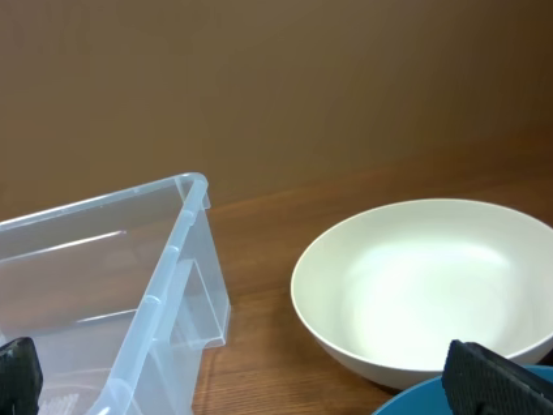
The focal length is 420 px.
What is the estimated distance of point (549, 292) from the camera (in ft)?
1.012

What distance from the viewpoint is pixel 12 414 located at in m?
0.081

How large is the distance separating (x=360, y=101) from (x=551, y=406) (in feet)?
1.781

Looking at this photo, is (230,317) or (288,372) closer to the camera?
(288,372)

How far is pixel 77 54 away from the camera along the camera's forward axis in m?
0.539

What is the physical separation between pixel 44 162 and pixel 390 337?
0.540 m

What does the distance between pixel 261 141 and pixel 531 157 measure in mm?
341

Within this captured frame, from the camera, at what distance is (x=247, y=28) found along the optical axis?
1.736 ft

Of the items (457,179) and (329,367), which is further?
(457,179)

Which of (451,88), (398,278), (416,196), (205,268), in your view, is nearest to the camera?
(205,268)

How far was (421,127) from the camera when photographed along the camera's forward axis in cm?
59.6

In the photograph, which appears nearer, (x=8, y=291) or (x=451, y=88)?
(x=8, y=291)

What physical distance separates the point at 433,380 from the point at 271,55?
0.434 metres

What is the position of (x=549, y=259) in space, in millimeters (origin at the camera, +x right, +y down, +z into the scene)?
(202, 38, 323)

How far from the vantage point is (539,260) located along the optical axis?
0.333 m

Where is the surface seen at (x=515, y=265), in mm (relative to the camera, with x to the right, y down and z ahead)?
(195, 47, 355)

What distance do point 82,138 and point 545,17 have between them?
628 mm

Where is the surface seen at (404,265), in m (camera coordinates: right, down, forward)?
(0.119, 0.054, 0.402)

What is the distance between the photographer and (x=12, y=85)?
0.555 m

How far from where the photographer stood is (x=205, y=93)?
1.858 ft

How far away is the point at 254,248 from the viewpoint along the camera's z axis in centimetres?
51.0

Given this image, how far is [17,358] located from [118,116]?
1.796 feet

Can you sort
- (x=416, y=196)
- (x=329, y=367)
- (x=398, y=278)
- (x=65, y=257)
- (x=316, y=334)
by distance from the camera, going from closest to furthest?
(x=316, y=334) < (x=329, y=367) < (x=398, y=278) < (x=65, y=257) < (x=416, y=196)
